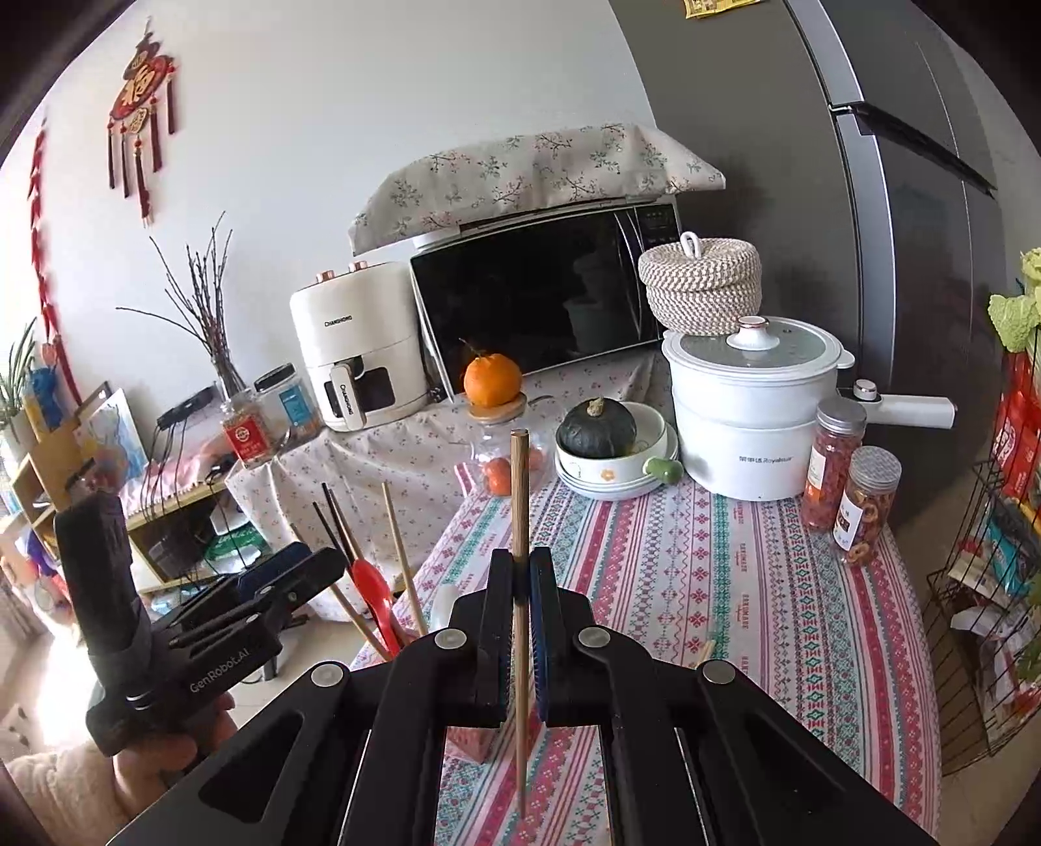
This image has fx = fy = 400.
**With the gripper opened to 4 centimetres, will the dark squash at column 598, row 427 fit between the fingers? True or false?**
false

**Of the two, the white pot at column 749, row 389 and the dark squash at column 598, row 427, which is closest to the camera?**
white pot

